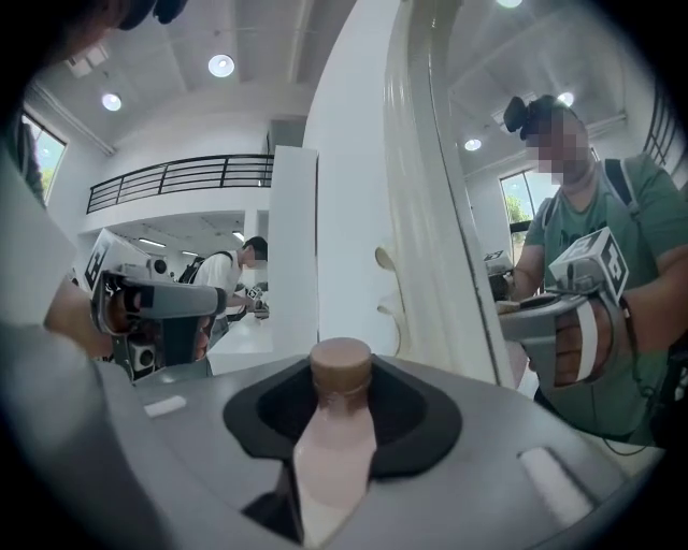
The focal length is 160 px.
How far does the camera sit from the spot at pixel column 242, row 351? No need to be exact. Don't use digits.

sixty-nine centimetres

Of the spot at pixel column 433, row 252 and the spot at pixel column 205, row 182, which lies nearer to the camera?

the spot at pixel column 433, row 252

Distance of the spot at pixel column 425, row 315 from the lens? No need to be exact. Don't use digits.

ten centimetres

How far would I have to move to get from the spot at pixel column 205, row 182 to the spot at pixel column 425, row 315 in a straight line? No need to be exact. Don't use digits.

three hundred eighty-one centimetres

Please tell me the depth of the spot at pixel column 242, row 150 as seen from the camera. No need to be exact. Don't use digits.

two hundred forty-nine centimetres

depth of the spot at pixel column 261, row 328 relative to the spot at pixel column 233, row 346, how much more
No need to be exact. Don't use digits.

thirty-one centimetres

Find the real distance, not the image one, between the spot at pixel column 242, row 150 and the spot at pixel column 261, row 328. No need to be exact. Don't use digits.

three hundred fifty-four centimetres

